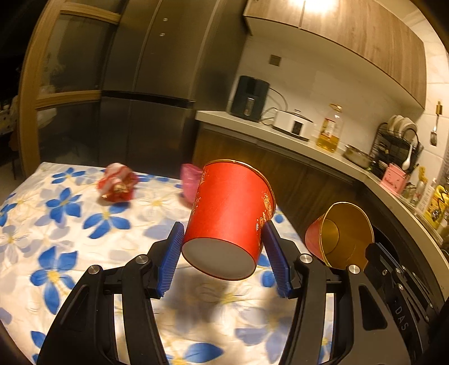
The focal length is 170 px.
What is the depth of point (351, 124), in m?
1.089
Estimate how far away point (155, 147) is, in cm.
85.8
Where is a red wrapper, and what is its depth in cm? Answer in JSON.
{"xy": [116, 186], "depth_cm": 28.5}
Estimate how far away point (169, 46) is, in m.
0.625
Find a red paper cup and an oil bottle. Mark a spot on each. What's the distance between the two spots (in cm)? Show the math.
Red paper cup: at (234, 199), depth ≈ 12.1 cm
Oil bottle: at (328, 139), depth ≈ 101.3 cm
Difference in the image plane ≈ 77.9 cm
Depth difference = 101.3 - 12.1 = 89.2 cm
Total distance = √(difference in the image plane² + depth difference²) = √(77.9² + 89.2²) = 118.4 cm
